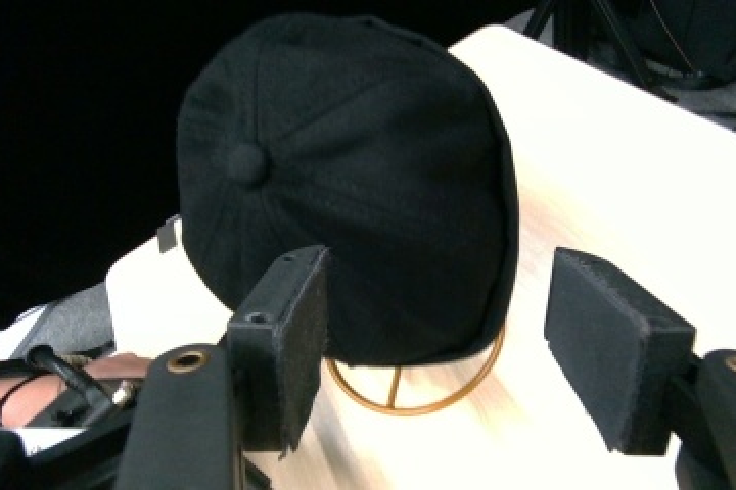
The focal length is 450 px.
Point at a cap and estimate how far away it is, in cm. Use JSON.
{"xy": [350, 192], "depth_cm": 17.0}
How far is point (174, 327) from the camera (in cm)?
45.8
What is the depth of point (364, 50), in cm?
19.3
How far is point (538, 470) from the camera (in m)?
0.295
